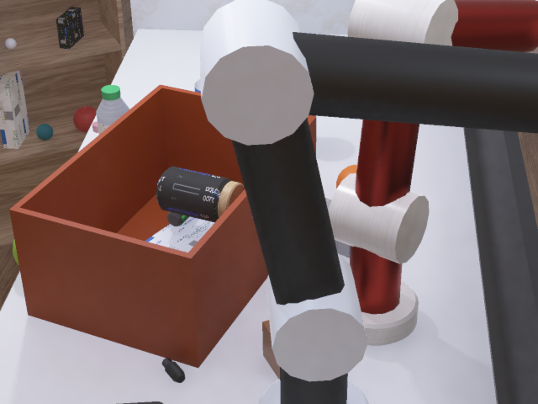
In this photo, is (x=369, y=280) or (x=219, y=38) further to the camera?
(x=369, y=280)

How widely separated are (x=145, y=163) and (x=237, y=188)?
256 millimetres

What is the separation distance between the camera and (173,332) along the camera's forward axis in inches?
51.78

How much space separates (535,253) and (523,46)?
0.26m

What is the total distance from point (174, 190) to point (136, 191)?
0.20 m

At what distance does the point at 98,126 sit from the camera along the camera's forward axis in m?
1.72

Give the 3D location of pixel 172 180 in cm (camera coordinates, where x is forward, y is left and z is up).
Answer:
(142.2, 12.9, 2.9)

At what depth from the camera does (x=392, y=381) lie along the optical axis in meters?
1.30

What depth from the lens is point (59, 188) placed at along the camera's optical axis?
1408mm

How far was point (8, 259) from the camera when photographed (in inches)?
106.73

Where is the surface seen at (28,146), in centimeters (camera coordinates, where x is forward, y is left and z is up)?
(268.5, 61.2, 14.0)

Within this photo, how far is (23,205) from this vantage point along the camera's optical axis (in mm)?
1340

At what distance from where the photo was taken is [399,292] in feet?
4.48

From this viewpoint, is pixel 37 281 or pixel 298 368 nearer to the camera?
pixel 298 368

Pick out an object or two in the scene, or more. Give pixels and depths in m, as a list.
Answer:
- plug (173, 370): 1.302 m

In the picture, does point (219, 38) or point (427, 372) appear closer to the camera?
point (219, 38)

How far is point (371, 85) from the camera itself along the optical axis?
95.7 centimetres

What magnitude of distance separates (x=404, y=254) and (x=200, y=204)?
28.5cm
